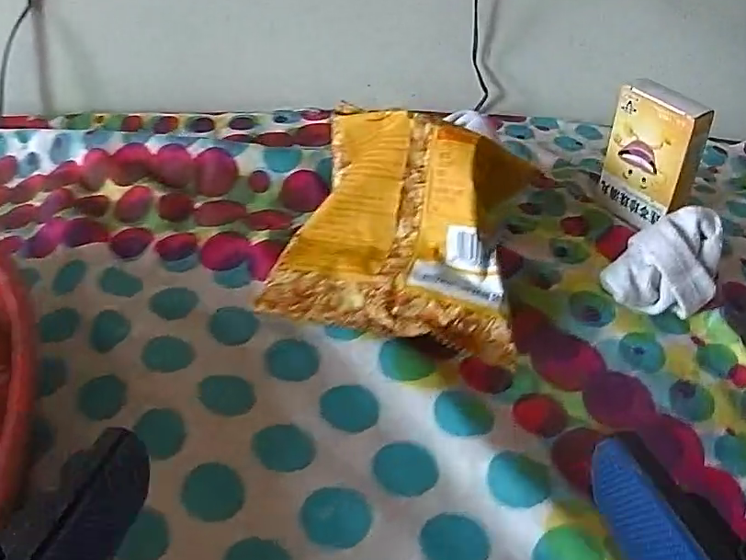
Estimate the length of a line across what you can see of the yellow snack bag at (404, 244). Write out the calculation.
Actual span ≈ 10.5 cm
Edge pixels: (385, 336), (433, 114)
Span in the image = sqrt((433 - 385)^2 + (336 - 114)^2) = 227 px
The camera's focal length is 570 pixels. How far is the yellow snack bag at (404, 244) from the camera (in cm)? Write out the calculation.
Distance = focal length * actual span / span in the image = 570 * 10.5 / 227 = 26.4 cm
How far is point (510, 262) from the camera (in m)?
0.291
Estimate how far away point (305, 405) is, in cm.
22.0
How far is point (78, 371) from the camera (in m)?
0.225
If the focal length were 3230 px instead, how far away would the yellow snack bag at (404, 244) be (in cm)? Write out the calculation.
Distance = focal length * actual span / span in the image = 3230 * 10.5 / 227 = 149.4 cm
